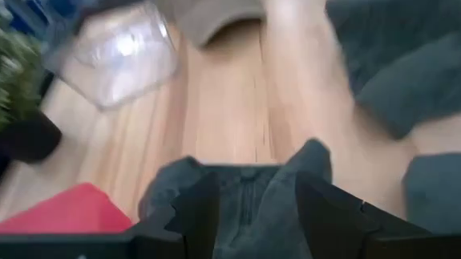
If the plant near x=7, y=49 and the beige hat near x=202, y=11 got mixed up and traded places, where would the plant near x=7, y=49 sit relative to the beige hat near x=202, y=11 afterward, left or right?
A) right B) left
A
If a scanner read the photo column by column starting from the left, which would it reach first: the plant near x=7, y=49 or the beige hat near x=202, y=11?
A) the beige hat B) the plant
B
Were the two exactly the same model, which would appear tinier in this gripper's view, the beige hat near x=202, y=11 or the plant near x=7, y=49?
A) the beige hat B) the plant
A
